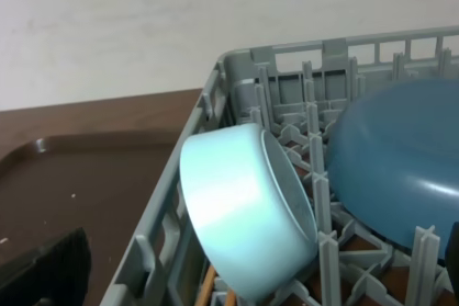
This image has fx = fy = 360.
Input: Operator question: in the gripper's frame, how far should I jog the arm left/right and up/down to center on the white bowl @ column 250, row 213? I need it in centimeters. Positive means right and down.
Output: [-0.8, 5.0]
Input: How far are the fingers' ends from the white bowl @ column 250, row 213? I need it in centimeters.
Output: 9.6
